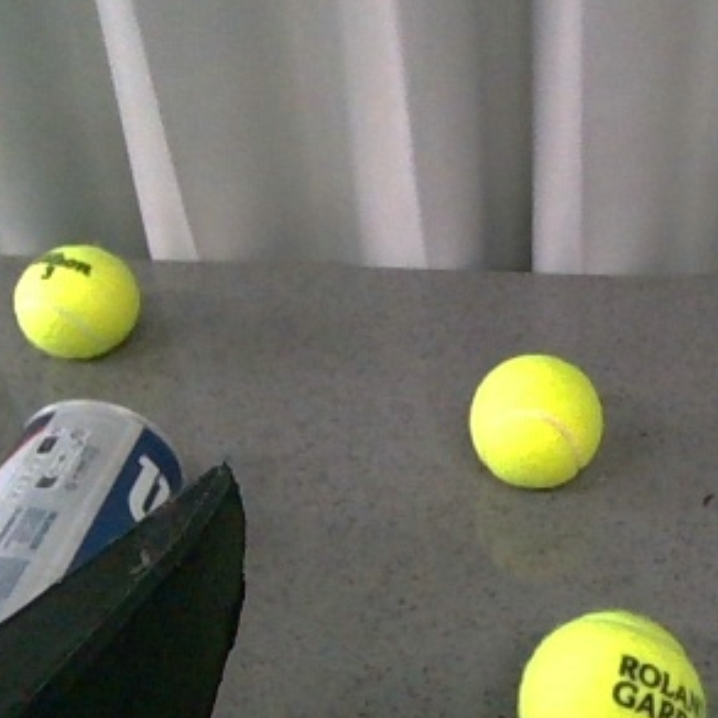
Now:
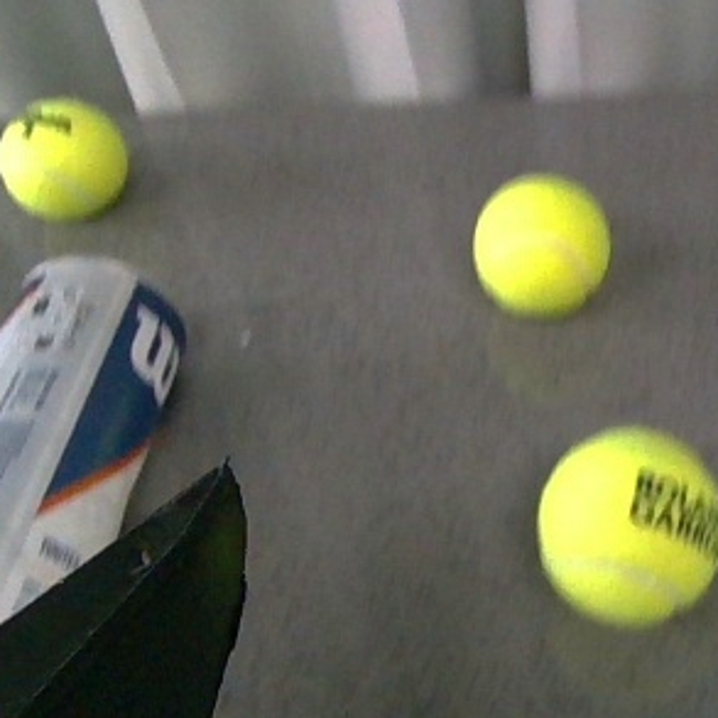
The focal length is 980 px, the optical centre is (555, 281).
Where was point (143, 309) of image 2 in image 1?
[145, 456]
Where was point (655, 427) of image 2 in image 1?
[638, 610]
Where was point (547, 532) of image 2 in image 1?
[527, 713]
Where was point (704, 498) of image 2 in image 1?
[685, 688]
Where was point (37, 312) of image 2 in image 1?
[42, 451]
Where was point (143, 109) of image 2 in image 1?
[158, 257]
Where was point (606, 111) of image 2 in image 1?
[604, 291]
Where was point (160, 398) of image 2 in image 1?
hidden
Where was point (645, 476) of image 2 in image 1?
[628, 661]
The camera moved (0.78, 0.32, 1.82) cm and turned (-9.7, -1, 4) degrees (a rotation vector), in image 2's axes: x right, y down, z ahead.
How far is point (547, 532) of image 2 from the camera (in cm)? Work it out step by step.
Match in image 1: (527, 713)
Lens distortion: small
Corrected for the turn = (527, 713) rotated by (9.7, 1, -4) degrees = (568, 527)
Shift in x = 568 - 547 = 21 px
Pixels from centre = 568 - 555 = 13 px
Depth = (focal length · move right - pixels from centre · move ahead) / shift = (980 · 0.78 - 13 · 1.82) / 21 = (764.4 - 23.66) / 21 = 740.74 / 21 = 35.3 cm
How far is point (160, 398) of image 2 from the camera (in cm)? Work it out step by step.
Match in image 1: hidden, so can't triangulate
Depth ≈ 42.9 cm
